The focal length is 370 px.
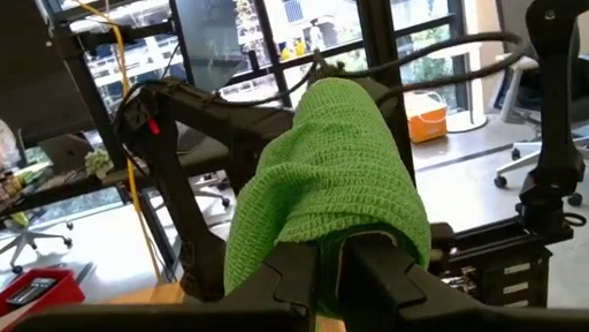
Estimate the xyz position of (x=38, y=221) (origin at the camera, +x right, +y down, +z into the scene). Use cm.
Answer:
(-234.4, 51.1, 330.9)

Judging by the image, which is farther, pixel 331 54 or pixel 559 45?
pixel 331 54

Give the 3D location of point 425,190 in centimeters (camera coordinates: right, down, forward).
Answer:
(85.5, 16.3, 245.2)

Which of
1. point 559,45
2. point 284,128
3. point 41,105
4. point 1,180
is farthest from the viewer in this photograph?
point 41,105

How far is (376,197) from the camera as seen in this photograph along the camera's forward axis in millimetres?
96

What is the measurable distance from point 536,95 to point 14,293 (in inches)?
125.29

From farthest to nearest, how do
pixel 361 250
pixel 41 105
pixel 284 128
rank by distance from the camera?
pixel 41 105
pixel 284 128
pixel 361 250

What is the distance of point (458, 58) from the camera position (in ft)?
10.612

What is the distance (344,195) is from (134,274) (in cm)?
269.2

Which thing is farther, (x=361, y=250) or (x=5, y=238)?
(x=5, y=238)

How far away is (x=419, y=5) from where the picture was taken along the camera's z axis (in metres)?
3.181

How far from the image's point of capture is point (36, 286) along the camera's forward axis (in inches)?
88.69

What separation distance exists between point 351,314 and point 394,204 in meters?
0.029

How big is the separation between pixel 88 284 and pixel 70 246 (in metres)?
0.804

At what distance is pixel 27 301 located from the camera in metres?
2.095

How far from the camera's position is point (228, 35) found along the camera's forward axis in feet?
4.138

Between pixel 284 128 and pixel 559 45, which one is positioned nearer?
pixel 284 128

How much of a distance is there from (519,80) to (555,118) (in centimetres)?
153.7

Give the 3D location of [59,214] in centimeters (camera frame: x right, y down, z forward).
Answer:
(-225.2, 46.8, 347.1)

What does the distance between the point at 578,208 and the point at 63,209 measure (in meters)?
3.977

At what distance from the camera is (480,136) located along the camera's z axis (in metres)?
2.972

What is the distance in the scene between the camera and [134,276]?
243.3 cm

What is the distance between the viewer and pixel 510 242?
2.123 feet
